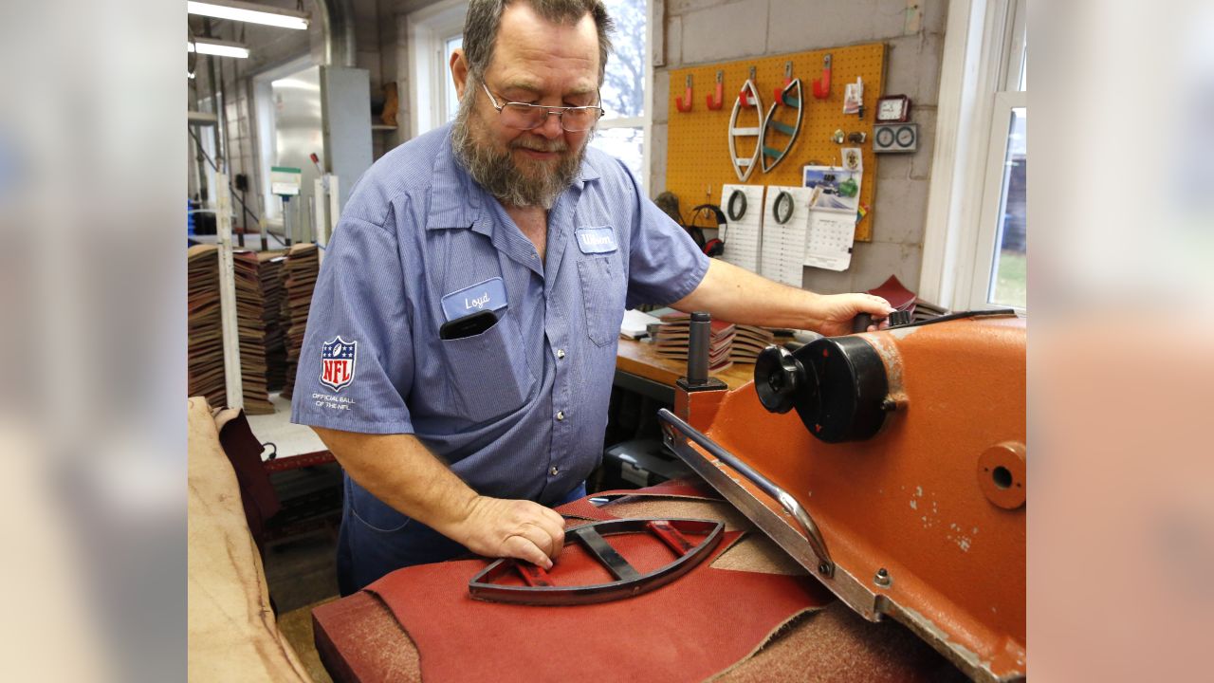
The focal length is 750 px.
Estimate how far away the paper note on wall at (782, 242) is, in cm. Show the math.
Opposite edges: (789, 186), (780, 283)
True size across the line of sight ≈ 36.8 cm
Size in the image = √((789 - 780)² + (283 - 186)²) = 97 px
Depth = focal length × true size / size in the image = 750 × 36.8 / 97 = 284.5 cm
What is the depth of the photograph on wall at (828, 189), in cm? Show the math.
Opposite edges: (802, 185), (861, 185)
True size across the line of sight ≈ 20.8 cm
Size in the image = 861 - 802 = 59 px
Depth = focal length × true size / size in the image = 750 × 20.8 / 59 = 264.4 cm
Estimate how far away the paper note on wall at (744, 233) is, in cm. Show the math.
Opposite edges: (742, 184), (738, 266)
True size across the line of sight ≈ 32.9 cm
Size in the image = √((742 - 738)² + (266 - 184)²) = 82 px
Depth = focal length × true size / size in the image = 750 × 32.9 / 82 = 300.9 cm
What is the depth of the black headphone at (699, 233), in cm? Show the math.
Opposite edges: (708, 203), (708, 256)
True size across the line of sight ≈ 21.8 cm
Size in the image = 256 - 203 = 53 px
Depth = focal length × true size / size in the image = 750 × 21.8 / 53 = 308.5 cm
